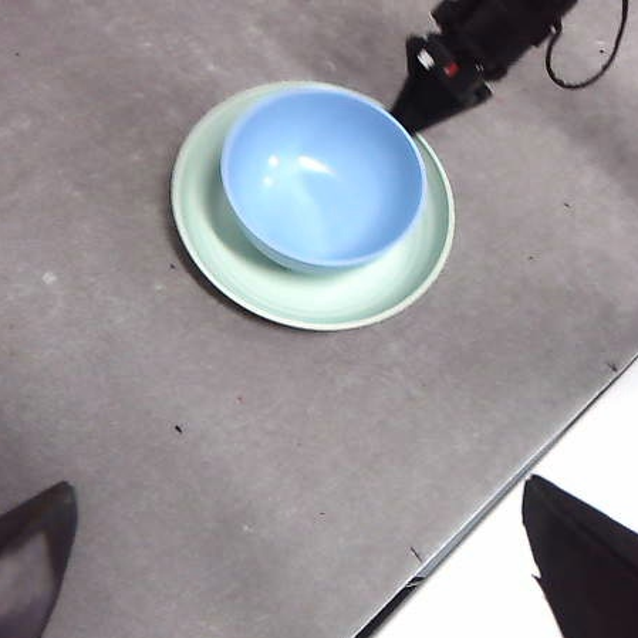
I need the width of the blue bowl at pixel [324, 181].
[A] 78 millimeters
[B] 138 millimeters
B
